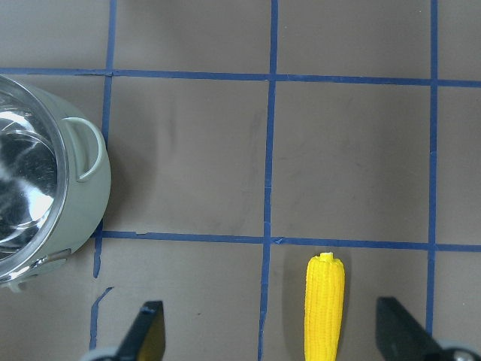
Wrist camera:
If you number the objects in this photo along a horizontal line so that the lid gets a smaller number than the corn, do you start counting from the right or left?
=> Left
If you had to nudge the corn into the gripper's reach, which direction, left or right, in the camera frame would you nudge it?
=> Left
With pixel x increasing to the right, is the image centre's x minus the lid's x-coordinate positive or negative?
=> Positive
